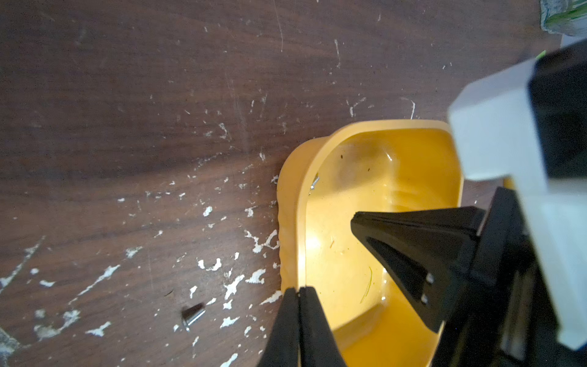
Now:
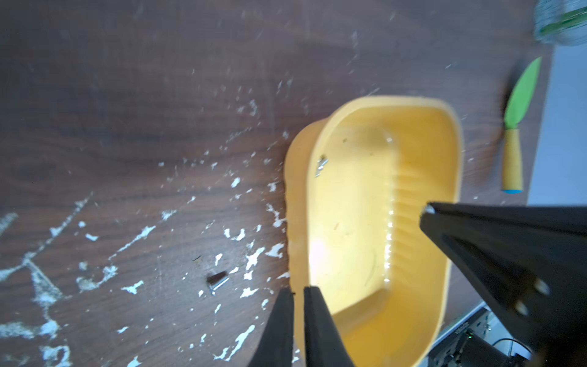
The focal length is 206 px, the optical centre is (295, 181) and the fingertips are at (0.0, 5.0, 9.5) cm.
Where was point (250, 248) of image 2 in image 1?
[229, 277]
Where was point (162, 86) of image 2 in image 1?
[115, 115]
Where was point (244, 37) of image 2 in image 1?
[208, 55]
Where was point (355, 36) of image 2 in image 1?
[337, 44]
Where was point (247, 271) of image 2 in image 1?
[226, 301]
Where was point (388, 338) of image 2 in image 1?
[384, 358]
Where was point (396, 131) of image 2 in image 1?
[395, 148]
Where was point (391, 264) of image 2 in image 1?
[388, 280]
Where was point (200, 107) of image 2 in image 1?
[161, 135]
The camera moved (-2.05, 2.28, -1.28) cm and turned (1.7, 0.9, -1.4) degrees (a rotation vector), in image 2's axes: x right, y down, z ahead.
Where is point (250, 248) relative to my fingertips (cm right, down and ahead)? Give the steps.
Match in image 1: (229, 277)
Lens distortion: small
Without the rotation = (229, 277) rotated by (-1.7, -0.9, 1.4) degrees = (222, 283)
Parallax in y = 283 - 248 = 35 px
Pixels from centre = 283 - 181 = 102 px
Depth = (focal length * move down - pixels from centre * move ahead) / parallax = (206 * 2.28 - 102 * (-1.28)) / 35 = (469.68 - (-130.56)) / 35 = 600.24 / 35 = 17.1 cm
Right of the camera ~ -3.7 cm
Down from the camera ~ 5.2 cm
Offset = (right, down, depth) - fingertips = (-3.7, 5.2, 17.1) - (0.0, 5.0, 9.5) = (-3.7, 0.2, 7.6) cm
Would closing now pinch that exact spot? no
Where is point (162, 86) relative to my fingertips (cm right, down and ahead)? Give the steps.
Match in image 1: (115, 115)
Lens distortion: small
Without the rotation = (115, 115) rotated by (-1.7, -0.9, 1.4) degrees = (113, 116)
Parallax in x = 113 - 162 = -49 px
Pixels from centre = 113 - 295 = -182 px
Depth = (focal length * move right - pixels from centre * move ahead) / parallax = (206 * (-2.05) - (-182) * (-1.28)) / (-49) = (-422.3 - 232.96) / (-49) = -655.26 / (-49) = 13.4 cm
Right of the camera ~ -8.7 cm
Down from the camera ~ -5.8 cm
Offset = (right, down, depth) - fingertips = (-8.7, -5.8, 13.4) - (0.0, 5.0, 9.5) = (-8.7, -10.8, 3.9) cm
Would closing now pinch that exact spot? no
